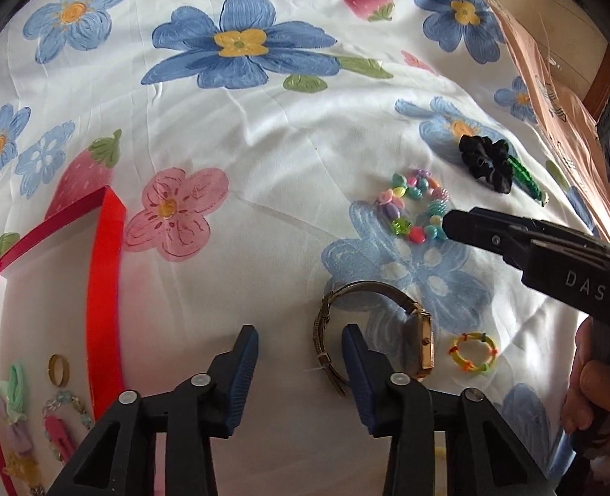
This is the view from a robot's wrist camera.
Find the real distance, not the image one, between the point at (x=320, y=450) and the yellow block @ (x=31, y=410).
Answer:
I'd need a view that shows the yellow block, and this one doesn't.
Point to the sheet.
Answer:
(x=278, y=157)
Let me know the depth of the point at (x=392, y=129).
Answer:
Depth: 20.1cm.
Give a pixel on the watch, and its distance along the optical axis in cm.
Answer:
(x=372, y=329), 12.6cm
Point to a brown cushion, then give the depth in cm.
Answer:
I'd need a view that shows the brown cushion, and this one doesn't.
